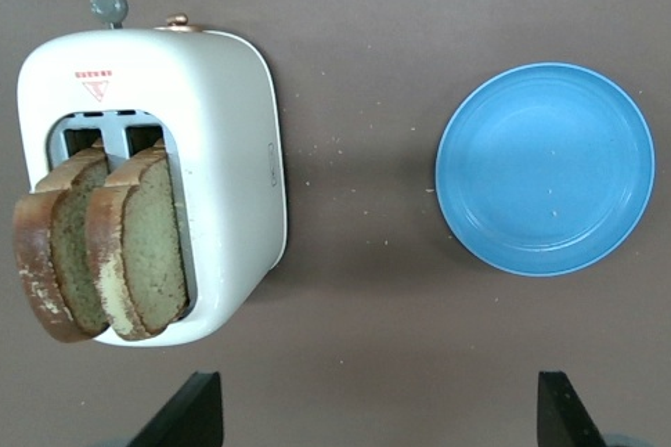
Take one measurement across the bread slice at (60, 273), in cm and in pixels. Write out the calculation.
True size ≈ 10.3 cm
Edges: (60, 165), (60, 339)
Size in pixels = 339 - 165 = 174 px
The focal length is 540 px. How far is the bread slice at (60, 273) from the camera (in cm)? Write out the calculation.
Distance from the camera = focal length · true size / size in pixels = 540 · 10.3 / 174 = 32.0 cm
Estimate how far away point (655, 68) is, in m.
0.484
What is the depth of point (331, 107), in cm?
49.7
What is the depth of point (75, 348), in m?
0.560
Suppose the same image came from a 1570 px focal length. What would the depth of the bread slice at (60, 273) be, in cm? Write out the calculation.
Distance from the camera = focal length · true size / size in pixels = 1570 · 10.3 / 174 = 92.9 cm
